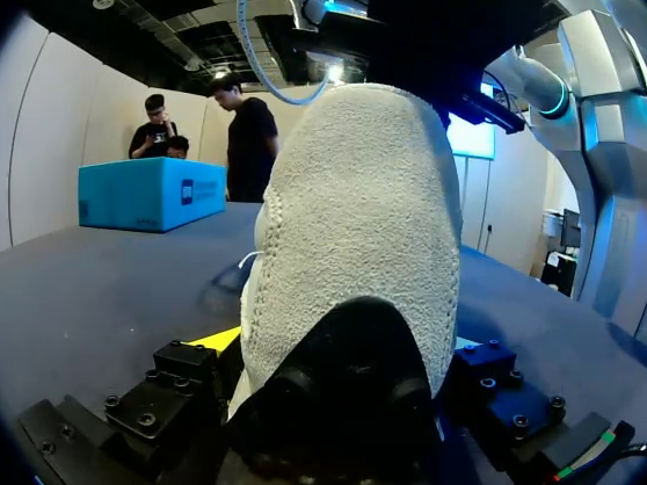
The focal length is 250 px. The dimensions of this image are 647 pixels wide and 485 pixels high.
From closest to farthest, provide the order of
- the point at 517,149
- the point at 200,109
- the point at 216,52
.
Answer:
the point at 517,149, the point at 200,109, the point at 216,52

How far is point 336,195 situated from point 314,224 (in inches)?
0.50

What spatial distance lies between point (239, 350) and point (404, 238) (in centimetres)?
8.8

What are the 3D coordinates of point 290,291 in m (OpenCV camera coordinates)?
(-0.011, 0.017, 0.082)

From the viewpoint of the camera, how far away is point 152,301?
0.556 feet

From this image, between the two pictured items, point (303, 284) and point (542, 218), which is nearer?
point (303, 284)

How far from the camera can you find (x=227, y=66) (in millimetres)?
4001

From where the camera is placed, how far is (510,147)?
6.180 ft

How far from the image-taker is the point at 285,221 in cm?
8.6

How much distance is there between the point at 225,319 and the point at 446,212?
0.161 metres

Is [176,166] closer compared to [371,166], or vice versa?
[371,166]

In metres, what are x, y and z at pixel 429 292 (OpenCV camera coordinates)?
(0.036, 0.017, 0.077)

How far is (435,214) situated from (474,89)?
7.4 cm

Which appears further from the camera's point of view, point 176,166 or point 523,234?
point 523,234

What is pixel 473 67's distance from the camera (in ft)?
0.257

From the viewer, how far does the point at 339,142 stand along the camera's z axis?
88 millimetres

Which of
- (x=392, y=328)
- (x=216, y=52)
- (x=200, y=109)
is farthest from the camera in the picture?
(x=216, y=52)

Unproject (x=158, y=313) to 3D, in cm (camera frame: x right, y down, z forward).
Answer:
(-12.9, 5.6, 15.4)

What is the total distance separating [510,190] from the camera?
1.977 m

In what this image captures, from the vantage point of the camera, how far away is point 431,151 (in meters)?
0.082

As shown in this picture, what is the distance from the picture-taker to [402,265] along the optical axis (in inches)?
3.04

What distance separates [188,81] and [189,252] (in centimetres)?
579.1
